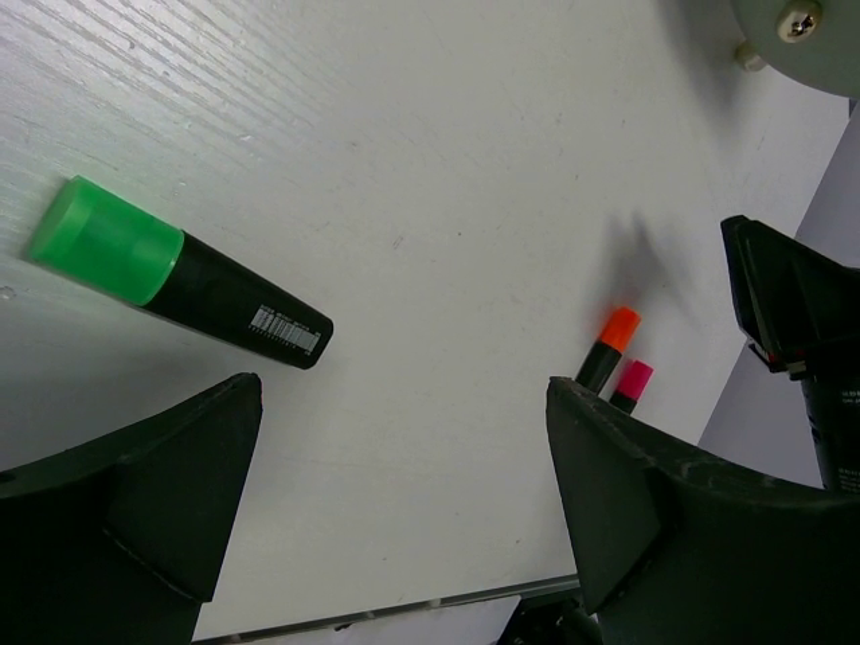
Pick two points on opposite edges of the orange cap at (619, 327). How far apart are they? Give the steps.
Real span ≈ 3.1 cm
Edge pixels: (610, 345), (629, 310)
Span in pixels = √((629 − 610)² + (345 − 310)²) = 40 px
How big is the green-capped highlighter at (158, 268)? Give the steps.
Real span ≈ 10.3 cm
Edge pixels: (45, 212), (322, 350)
Span in pixels = √((322 − 45)² + (350 − 212)²) = 309 px
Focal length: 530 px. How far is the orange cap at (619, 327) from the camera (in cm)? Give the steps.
Depth = focal length × real span / span in pixels = 530 × 3.1 / 40 = 41.1 cm
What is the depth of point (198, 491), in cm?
10.9
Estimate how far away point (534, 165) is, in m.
0.29
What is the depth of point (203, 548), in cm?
11.2
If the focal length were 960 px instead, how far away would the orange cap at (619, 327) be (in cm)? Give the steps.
Depth = focal length × real span / span in pixels = 960 × 3.1 / 40 = 74.4 cm
